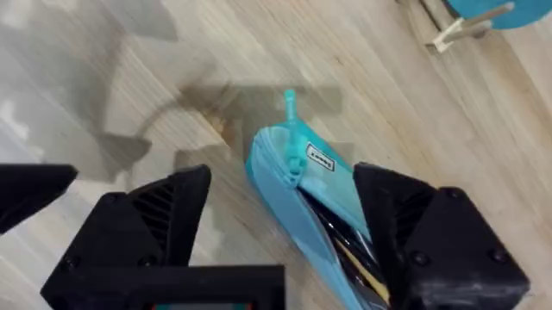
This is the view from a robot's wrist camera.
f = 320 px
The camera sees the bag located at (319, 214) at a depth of 25cm.
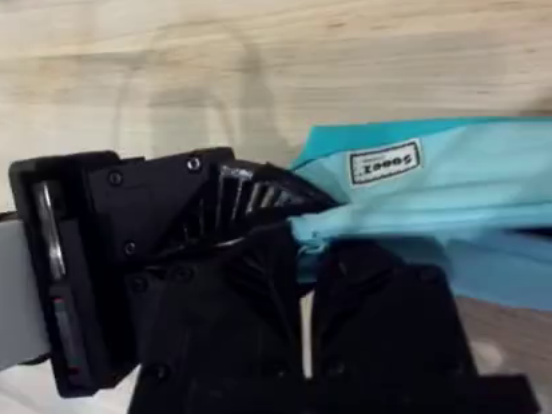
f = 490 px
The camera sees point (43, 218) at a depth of 17cm.
